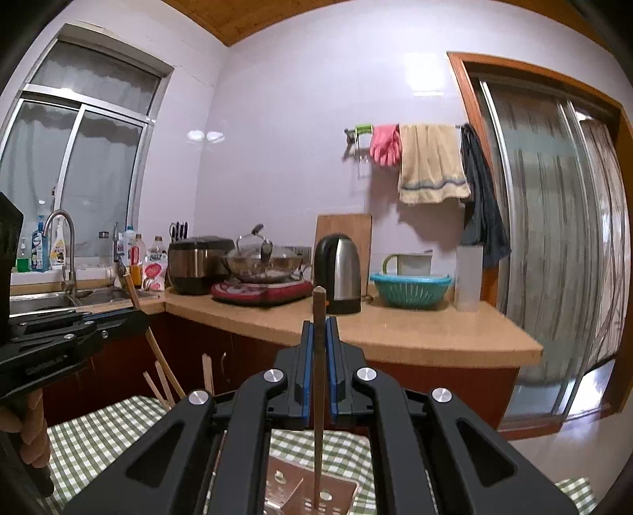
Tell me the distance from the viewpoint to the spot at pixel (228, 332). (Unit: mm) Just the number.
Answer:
639
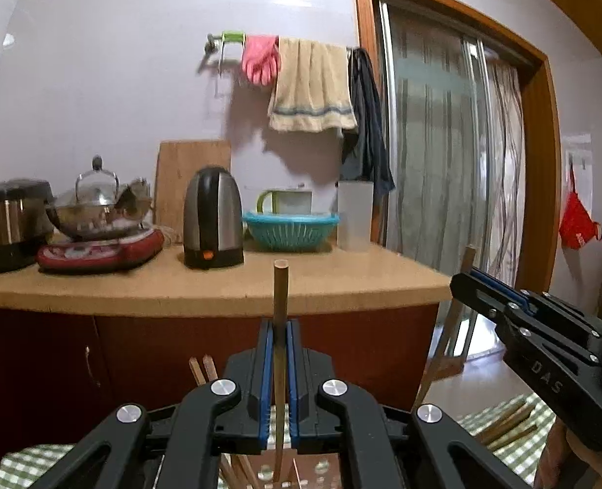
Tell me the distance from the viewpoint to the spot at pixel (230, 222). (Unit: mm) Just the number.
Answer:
681
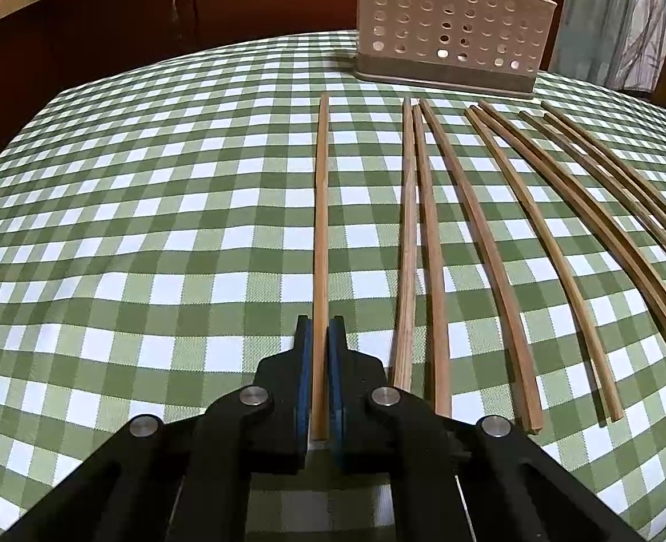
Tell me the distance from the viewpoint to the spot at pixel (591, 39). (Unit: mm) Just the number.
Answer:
1043
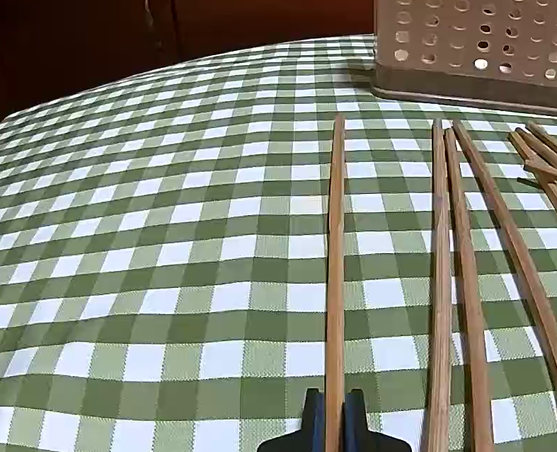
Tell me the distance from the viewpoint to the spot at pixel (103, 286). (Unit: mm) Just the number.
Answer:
179
